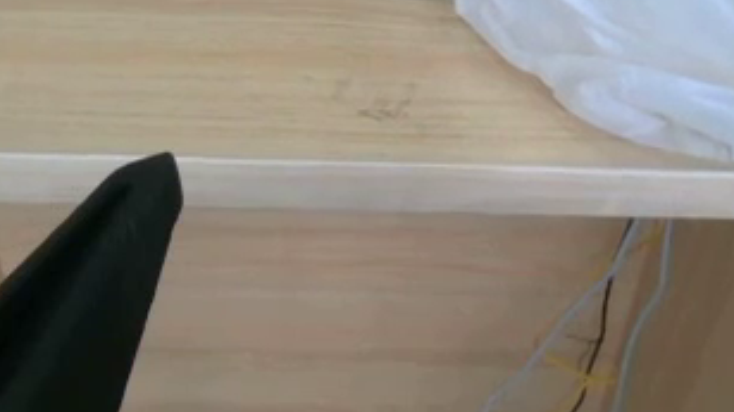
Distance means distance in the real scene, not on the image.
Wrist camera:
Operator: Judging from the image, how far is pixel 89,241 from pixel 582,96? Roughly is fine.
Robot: The real-world distance between pixel 89,241 and pixel 582,96 is approximately 20 centimetres.
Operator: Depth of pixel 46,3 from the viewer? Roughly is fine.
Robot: The range from the camera to pixel 46,3 is 34 centimetres.
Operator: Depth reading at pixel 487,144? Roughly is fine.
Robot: The distance from the camera to pixel 487,144 comes out to 26 centimetres.
